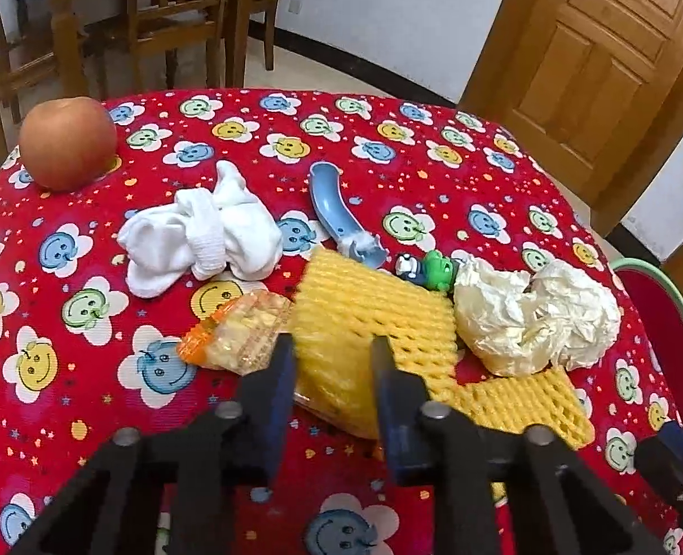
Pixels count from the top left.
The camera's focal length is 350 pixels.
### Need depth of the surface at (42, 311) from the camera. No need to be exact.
Roughly 13 cm.

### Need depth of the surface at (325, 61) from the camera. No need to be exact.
Roughly 171 cm.

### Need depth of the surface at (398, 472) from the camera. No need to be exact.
Roughly 7 cm.

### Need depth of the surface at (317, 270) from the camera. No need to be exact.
Roughly 15 cm.

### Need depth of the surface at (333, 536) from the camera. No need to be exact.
Roughly 11 cm.

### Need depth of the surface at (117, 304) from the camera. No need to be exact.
Roughly 15 cm.

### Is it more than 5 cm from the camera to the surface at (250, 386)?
yes

